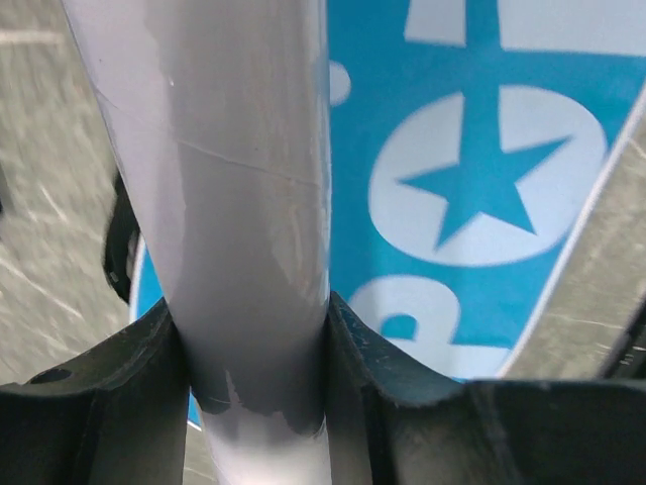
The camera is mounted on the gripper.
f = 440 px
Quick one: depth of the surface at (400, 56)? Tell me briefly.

Depth: 175mm.

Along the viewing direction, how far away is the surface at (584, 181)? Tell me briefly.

210mm.

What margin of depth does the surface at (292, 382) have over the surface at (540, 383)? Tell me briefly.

Looks like 76mm.

